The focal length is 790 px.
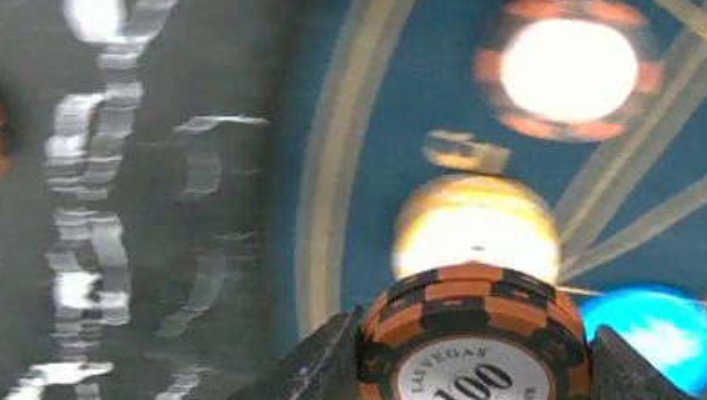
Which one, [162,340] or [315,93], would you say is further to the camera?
[162,340]

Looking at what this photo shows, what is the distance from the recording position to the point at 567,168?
0.720ft

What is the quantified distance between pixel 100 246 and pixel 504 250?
12.6 cm

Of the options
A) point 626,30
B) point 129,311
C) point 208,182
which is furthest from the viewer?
point 129,311

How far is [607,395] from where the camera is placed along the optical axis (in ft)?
0.36

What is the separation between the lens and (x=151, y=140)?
0.24 meters

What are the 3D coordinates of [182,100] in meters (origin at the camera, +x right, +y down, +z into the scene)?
(-0.046, -0.027, 0.229)

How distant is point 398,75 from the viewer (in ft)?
0.70

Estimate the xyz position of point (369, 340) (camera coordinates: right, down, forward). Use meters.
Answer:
(0.003, 0.023, 0.131)

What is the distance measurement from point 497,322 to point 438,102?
10.2 cm

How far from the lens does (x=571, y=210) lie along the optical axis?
0.742 ft

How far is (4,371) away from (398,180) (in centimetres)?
16.1

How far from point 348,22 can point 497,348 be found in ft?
0.37

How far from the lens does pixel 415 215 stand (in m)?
0.23

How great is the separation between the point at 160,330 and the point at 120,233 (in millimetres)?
38

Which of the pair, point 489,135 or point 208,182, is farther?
point 208,182

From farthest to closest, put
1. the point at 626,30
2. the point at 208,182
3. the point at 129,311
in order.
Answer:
1. the point at 129,311
2. the point at 208,182
3. the point at 626,30

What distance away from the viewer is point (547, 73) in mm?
205

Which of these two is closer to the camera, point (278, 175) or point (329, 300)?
point (278, 175)

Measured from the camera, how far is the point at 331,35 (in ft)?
0.70

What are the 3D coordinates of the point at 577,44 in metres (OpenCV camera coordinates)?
(0.059, -0.041, 0.201)

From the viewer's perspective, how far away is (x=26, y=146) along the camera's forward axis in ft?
0.80

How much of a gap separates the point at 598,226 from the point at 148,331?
15.2 centimetres
